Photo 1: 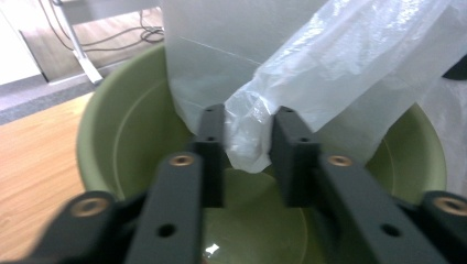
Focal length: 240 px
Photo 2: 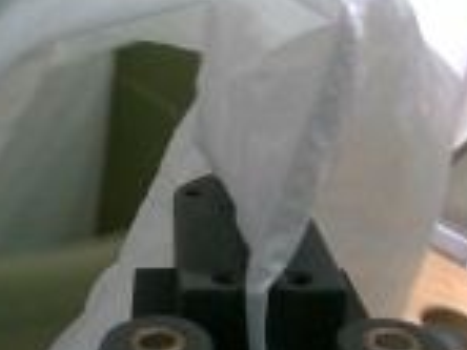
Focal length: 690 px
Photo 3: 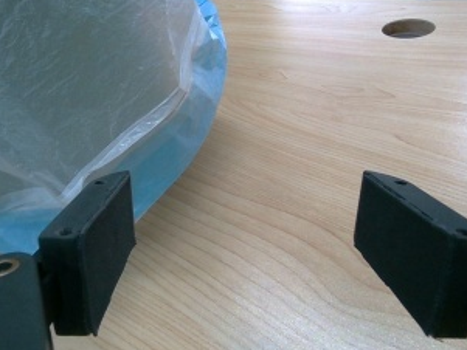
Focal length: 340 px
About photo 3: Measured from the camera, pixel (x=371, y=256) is 97 mm away.
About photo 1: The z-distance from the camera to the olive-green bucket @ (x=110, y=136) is 158 mm.
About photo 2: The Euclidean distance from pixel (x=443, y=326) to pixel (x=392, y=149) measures 417 mm.
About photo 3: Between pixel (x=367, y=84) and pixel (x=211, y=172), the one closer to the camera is pixel (x=211, y=172).
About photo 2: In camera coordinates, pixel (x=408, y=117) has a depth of 123 mm.
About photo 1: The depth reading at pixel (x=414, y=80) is 133 mm.
